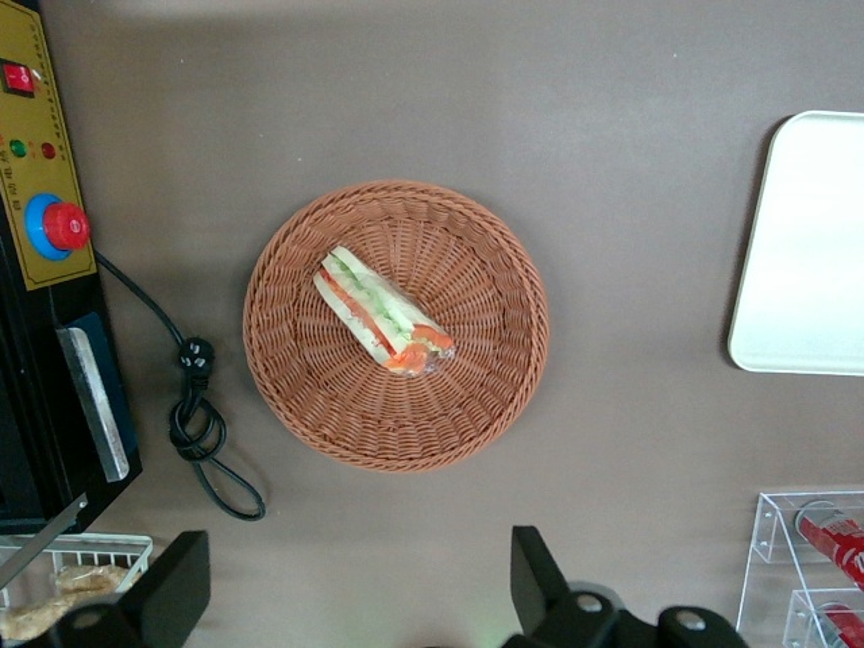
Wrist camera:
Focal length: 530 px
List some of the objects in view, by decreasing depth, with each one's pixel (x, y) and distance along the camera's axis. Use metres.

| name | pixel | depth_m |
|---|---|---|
| white wire basket | [35, 583] | 0.632 |
| packaged bread | [74, 585] | 0.595 |
| red soda can | [832, 532] | 0.592 |
| white tray | [799, 307] | 0.555 |
| round wicker basket | [463, 266] | 0.526 |
| wrapped sandwich | [390, 327] | 0.465 |
| black machine | [66, 432] | 0.454 |

